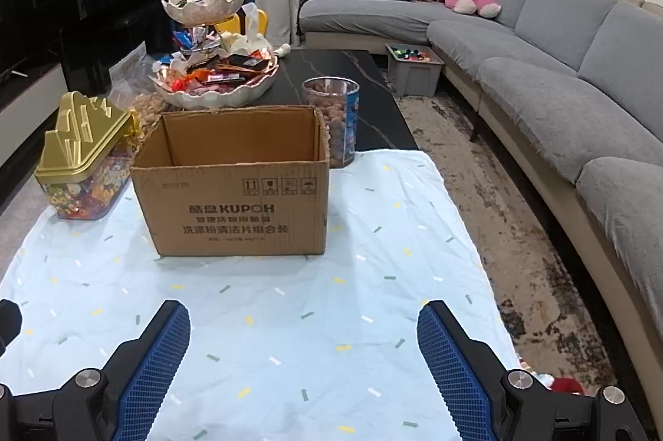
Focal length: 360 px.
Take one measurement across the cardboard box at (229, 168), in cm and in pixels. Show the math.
Actual size ≈ 20.6 cm
Edge pixels: (229, 109), (231, 254)
Size in pixels = √((231 - 229)² + (254 - 109)²) = 145 px
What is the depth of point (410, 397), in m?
0.331
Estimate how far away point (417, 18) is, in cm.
185.0
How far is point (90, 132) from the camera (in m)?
0.524
